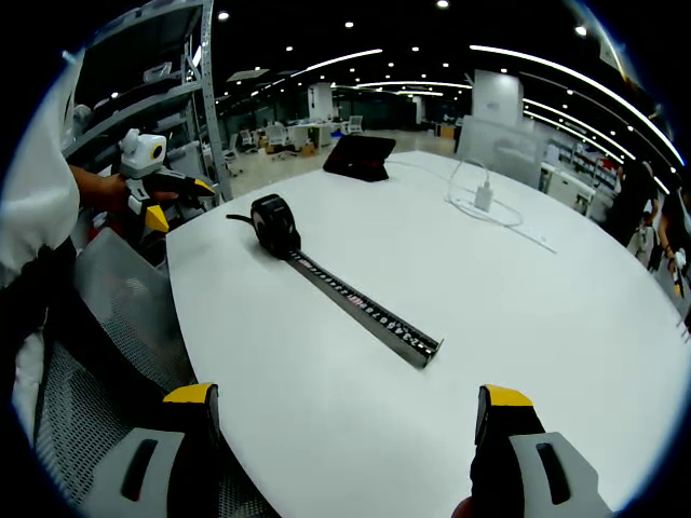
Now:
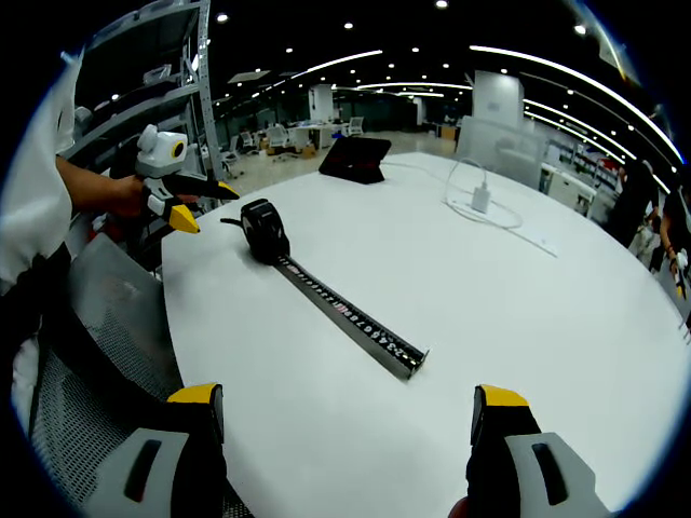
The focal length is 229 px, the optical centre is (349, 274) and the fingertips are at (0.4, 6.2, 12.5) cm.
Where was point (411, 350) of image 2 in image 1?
[426, 340]
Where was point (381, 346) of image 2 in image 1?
[397, 336]
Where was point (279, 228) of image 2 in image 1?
[290, 223]
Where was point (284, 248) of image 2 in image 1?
[295, 243]
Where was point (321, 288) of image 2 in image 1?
[335, 282]
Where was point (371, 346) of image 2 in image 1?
[388, 337]
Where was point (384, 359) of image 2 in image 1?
[401, 349]
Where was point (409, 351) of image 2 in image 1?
[424, 340]
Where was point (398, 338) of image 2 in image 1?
[413, 328]
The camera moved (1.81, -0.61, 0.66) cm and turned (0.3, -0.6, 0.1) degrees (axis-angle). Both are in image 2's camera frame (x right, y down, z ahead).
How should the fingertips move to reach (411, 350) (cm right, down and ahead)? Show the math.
In image 1: (426, 340)
Lens distortion: too large to triangulate
Estimated depth ≈ 19.4 cm
Right of the camera ≈ 5.6 cm
Down from the camera ≈ 6.9 cm
From the fingertips = (right, down, depth) - fingertips = (5.6, 6.9, 19.4) - (0.4, 6.2, 12.5) = (5.2, 0.7, 6.9) cm
Between the fingers? no
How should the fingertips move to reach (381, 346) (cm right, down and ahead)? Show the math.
In image 1: (397, 336)
Lens distortion: small
Without the rotation = (397, 336) rotated by (-0.3, 0.6, -0.1) degrees = (400, 337)
Shift in x = 400 - 381 = 19 px
Pixels from centre = 400 - 349 = 51 px
Depth = (focal length × move right - pixels from centre × move ahead) / shift = (229 × 1.81 - 51 × 0.66) / 19 = (414.49 - 33.66) / 19 = 380.83 / 19 = 20.0 cm
Right of the camera ≈ 3.0 cm
Down from the camera ≈ 6.6 cm
From the fingertips = (right, down, depth) - fingertips = (3.0, 6.6, 20.0) - (0.4, 6.2, 12.5) = (2.6, 0.4, 7.5) cm
Between the fingers? no
